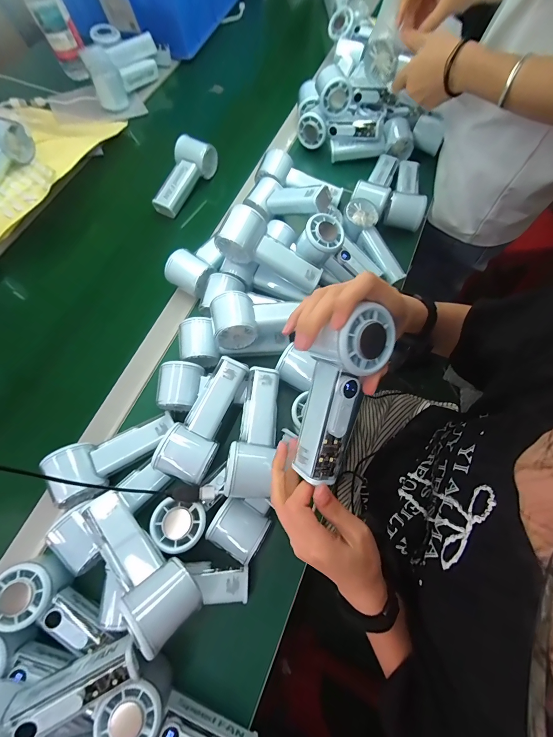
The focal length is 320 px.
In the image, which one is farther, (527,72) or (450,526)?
(527,72)

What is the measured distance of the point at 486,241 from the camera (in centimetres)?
58.0

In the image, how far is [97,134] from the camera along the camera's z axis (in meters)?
0.62

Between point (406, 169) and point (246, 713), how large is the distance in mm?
822

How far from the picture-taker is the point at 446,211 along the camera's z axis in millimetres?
596

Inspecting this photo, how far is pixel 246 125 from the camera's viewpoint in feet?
3.46

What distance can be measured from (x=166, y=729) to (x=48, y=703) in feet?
0.35

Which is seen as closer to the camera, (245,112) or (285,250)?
(285,250)

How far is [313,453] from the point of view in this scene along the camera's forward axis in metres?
0.27

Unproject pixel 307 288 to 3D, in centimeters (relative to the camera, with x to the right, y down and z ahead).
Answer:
(4.8, -11.8, 46.5)

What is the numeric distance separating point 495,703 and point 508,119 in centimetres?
60.4

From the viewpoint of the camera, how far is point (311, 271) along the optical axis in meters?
0.45

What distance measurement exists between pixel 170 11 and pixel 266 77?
429 millimetres

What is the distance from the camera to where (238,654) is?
1.238 ft

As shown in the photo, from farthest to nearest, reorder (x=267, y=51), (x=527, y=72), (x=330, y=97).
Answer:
(x=267, y=51) > (x=330, y=97) > (x=527, y=72)

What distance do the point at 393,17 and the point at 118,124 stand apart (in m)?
0.53

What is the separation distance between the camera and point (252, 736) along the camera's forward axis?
32.7cm

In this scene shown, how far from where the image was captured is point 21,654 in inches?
13.30

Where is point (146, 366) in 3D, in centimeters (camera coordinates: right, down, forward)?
(-18.8, -0.4, 47.7)

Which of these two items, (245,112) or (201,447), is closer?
(201,447)

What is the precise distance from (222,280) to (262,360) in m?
0.13

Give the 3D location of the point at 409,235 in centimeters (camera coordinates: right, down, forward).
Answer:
(24.2, -24.0, 55.4)

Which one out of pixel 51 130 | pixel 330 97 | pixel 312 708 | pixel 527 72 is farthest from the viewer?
pixel 312 708
